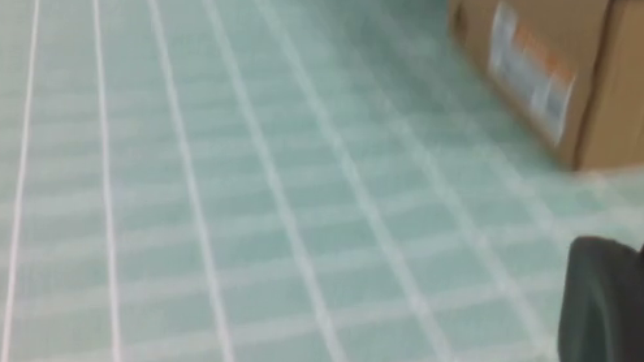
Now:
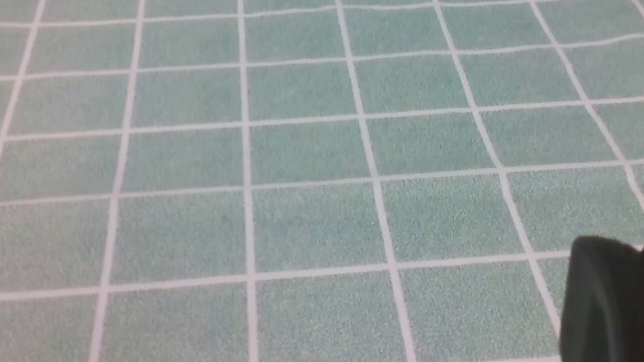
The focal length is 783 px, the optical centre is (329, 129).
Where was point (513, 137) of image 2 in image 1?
[361, 353]
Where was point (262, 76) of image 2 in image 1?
[134, 315]
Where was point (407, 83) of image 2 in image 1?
[268, 308]
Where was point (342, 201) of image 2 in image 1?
out of view
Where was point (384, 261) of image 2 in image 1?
out of view
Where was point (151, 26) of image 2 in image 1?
[27, 273]
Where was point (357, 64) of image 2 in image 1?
[222, 292]
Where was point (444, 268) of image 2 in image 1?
out of view
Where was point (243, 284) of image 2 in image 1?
out of view
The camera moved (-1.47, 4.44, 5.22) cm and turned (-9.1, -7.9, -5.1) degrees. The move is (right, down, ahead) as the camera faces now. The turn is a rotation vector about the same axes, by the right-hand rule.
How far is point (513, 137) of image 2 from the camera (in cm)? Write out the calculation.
Same point in image 1: (361, 353)
Lens distortion: small
Without the rotation = (361, 353) rotated by (9.1, 7.9, 5.1) degrees = (453, 232)
Shift in y = 232 - 137 = 95 px
Pixels from centre = 232 - 129 = 103 px
Depth = (focal length × move down - pixels from centre × move ahead) / shift = (783 × 4.44 - 103 × 5.22) / 95 = (3476.52 - 537.66) / 95 = 2938.86 / 95 = 30.9 cm
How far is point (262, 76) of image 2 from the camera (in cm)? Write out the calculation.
Same point in image 1: (134, 315)
Lens distortion: small
Without the rotation = (134, 315) rotated by (9.1, 7.9, 5.1) degrees = (239, 172)
Shift in y = 172 - 76 = 96 px
Pixels from centre = 172 - 129 = 43 px
Depth = (focal length × move down - pixels from centre × move ahead) / shift = (783 × 4.44 - 43 × 5.22) / 96 = (3476.52 - 224.46) / 96 = 3252.06 / 96 = 33.9 cm
